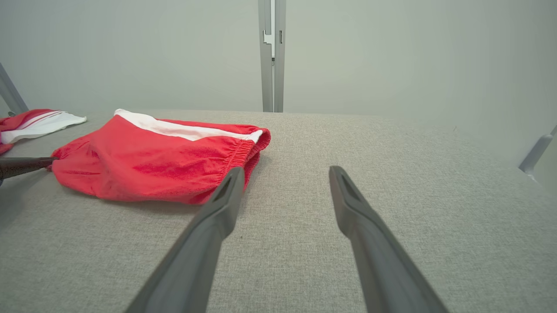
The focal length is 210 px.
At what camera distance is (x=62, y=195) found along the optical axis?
0.811ft

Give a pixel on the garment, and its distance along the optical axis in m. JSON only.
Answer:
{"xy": [152, 161], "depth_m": 0.242}

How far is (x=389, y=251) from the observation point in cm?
6.3

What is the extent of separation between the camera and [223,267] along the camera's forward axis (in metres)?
0.186

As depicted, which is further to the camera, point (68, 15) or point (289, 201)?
point (68, 15)

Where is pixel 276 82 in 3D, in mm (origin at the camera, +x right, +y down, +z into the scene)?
(-4, -247, 725)

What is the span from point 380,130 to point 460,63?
517mm

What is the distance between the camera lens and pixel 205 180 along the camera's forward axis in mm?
223

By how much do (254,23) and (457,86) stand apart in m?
0.683

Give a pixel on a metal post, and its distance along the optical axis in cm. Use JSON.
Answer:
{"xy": [267, 56], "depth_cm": 68.0}

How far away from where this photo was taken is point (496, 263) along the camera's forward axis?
0.191 metres

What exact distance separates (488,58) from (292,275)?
88.4cm

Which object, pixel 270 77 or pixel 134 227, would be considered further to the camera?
pixel 270 77

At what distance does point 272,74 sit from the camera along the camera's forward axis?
0.712 metres

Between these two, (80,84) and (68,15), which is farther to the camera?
(80,84)

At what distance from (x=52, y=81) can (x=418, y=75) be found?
129.4 cm

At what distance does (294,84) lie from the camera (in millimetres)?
725

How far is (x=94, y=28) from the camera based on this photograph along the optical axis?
2.146 ft

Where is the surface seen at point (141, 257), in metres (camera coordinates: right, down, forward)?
(-0.124, 0.093, 0.192)
